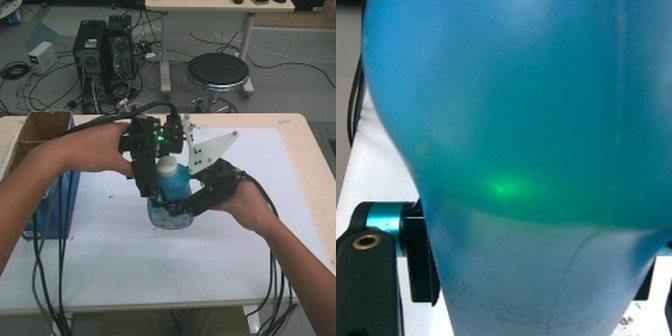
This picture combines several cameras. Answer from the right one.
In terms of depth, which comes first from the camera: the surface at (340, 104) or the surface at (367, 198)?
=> Closer: the surface at (367, 198)
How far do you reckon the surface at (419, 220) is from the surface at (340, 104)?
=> 54.7 in or so.
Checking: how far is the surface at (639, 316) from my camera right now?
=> It's about 9.8 in away.
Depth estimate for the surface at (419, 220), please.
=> Roughly 3.3 in from the viewpoint.
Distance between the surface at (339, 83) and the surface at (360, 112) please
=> approx 46.7 in
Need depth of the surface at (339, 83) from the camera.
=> The surface at (339, 83) sits about 52.9 in away.
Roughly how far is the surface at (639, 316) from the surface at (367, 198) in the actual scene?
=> Straight line: 10.2 in.
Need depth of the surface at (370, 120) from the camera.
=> The surface at (370, 120) sits about 13.8 in away.
